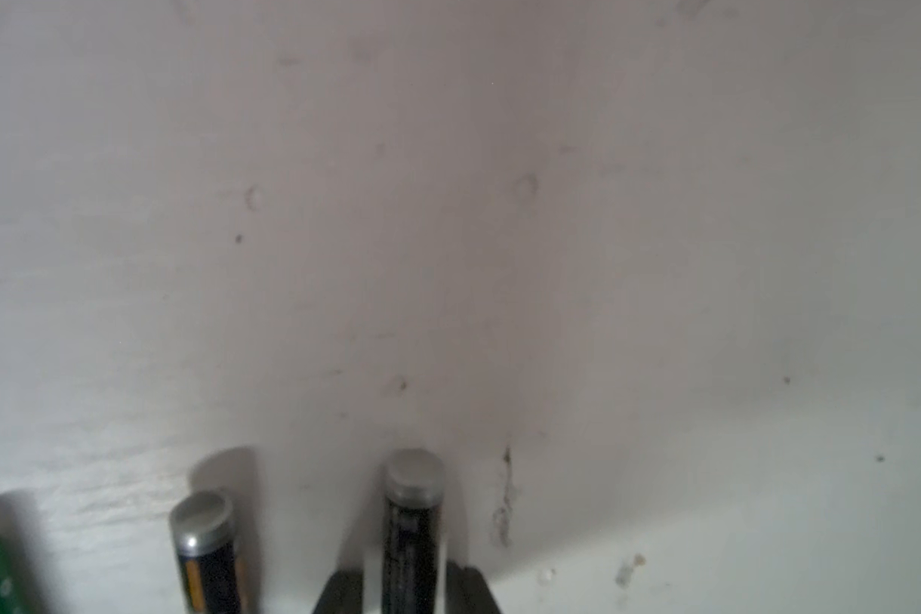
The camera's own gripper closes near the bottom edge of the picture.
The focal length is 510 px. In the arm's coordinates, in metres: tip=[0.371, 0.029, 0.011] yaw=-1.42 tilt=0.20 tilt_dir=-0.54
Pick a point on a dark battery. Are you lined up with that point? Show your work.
Dark battery: pixel (415, 470)
Spot straight below the gripper: (399, 595)
Offset right in the image ≈ 0.002 m
Offset up in the image ≈ 0.028 m
Image right, in the arm's axes = (cos(yaw), sin(yaw)) = (cos(-1.42), sin(-1.42)) = (0.150, -0.989)
Image up, in the arm's axes = (-sin(yaw), cos(yaw)) = (0.989, 0.150)
Move = offset right * image right + offset up * image up = 0.002 * (0.150, -0.989) + 0.028 * (0.989, 0.150) = (0.028, 0.002) m
New position = tip + move = (0.371, 0.029) + (0.028, 0.002) = (0.399, 0.031) m
Length of the move = sqrt(0.028^2 + 0.002^2) = 0.028 m
Lined up (within 0.02 m)? 0.028 >= 0.02, so no
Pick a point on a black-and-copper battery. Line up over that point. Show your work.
Black-and-copper battery: pixel (204, 518)
Spot straight below the gripper: (399, 595)
Offset right in the image ≈ -0.032 m
Offset up in the image ≈ 0.024 m
Image right, in the arm's axes = (cos(yaw), sin(yaw)) = (cos(-1.42), sin(-1.42)) = (0.150, -0.989)
Image up, in the arm's axes = (-sin(yaw), cos(yaw)) = (0.989, 0.150)
Move = offset right * image right + offset up * image up = -0.032 * (0.150, -0.989) + 0.024 * (0.989, 0.150) = (0.019, 0.035) m
New position = tip + move = (0.371, 0.029) + (0.019, 0.035) = (0.390, 0.064) m
Length of the move = sqrt(0.019^2 + 0.035^2) = 0.040 m
Lined up already (within 0.02 m)? 0.040 >= 0.02, so no
